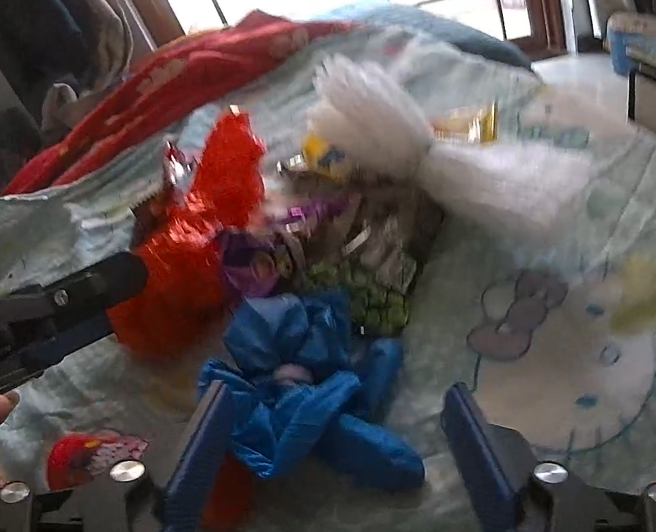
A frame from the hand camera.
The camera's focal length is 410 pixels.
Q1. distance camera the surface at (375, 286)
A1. 6.5 inches

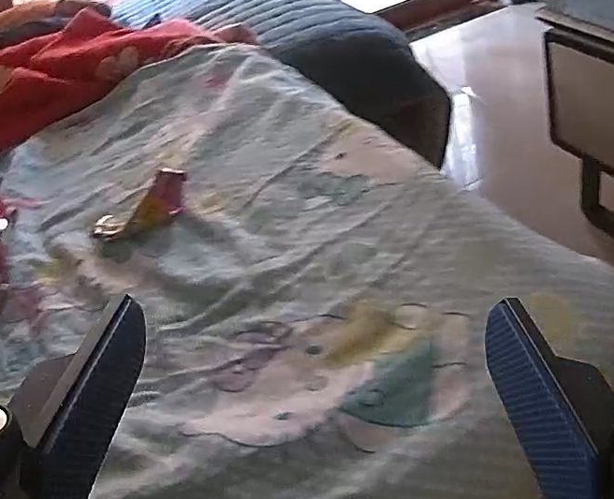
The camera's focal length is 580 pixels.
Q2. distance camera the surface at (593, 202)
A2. 40.4 inches

